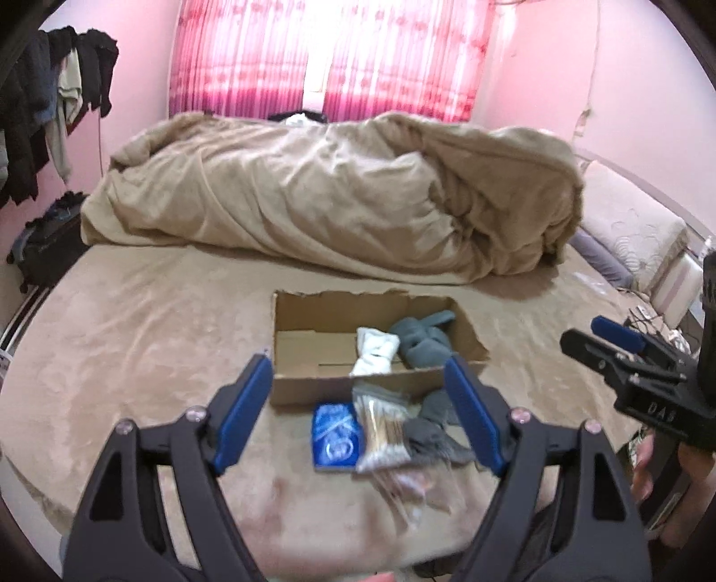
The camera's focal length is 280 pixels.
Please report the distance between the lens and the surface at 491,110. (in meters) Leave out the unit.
2.213
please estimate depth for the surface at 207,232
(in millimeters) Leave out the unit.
454
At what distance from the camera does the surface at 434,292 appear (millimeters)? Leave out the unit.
517
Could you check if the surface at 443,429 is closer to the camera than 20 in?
Yes
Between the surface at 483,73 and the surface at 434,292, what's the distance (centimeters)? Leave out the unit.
311.2
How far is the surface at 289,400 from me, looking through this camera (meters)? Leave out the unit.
0.265
